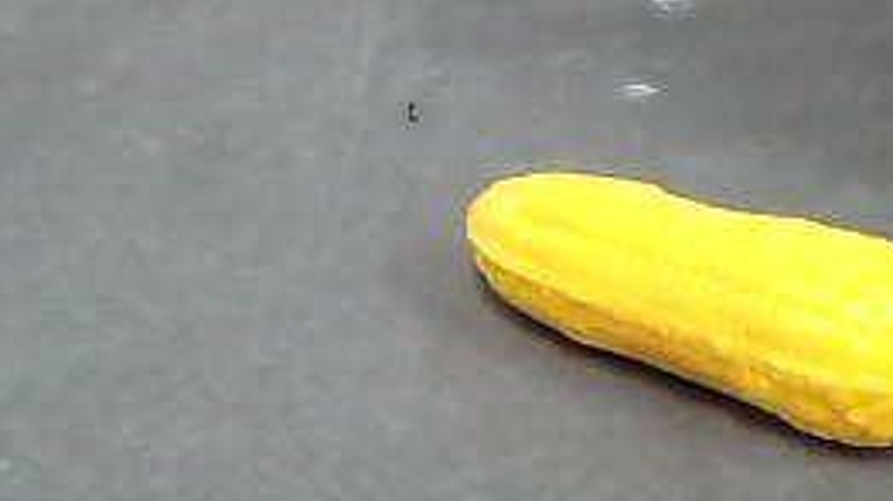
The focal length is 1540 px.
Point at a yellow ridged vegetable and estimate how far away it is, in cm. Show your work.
Location: (717, 301)
Edge pixels: (700, 385), (743, 213)
Apparent size = sqrt((743 - 700)^2 + (385 - 213)^2) = 177 px
True size: about 4.1 cm
Depth = focal length * true size / apparent size = 1540 * 4.1 / 177 = 35.7 cm
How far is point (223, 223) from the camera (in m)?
0.460
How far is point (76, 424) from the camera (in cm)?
37.6
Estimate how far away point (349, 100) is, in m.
0.531
